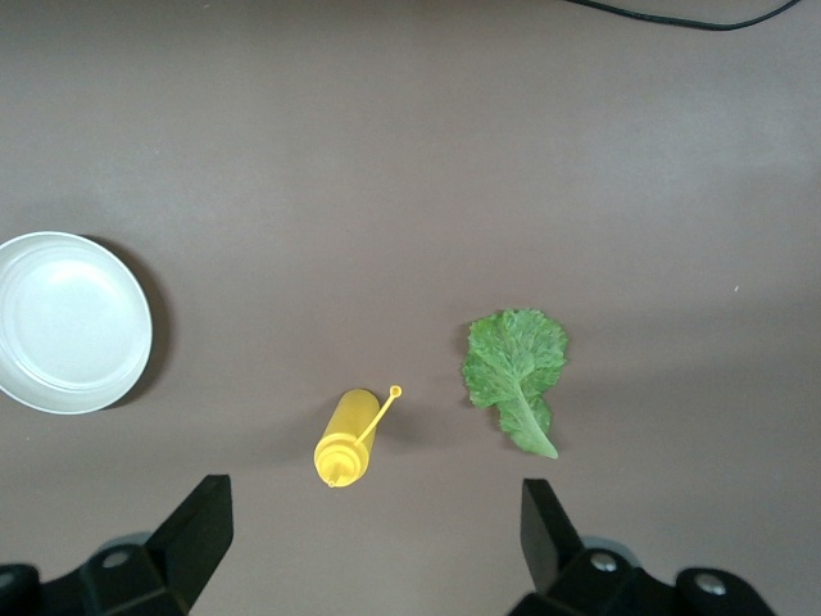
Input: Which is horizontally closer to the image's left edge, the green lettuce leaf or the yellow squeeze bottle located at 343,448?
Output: the yellow squeeze bottle
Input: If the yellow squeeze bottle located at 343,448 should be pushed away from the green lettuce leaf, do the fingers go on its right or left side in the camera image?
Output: right
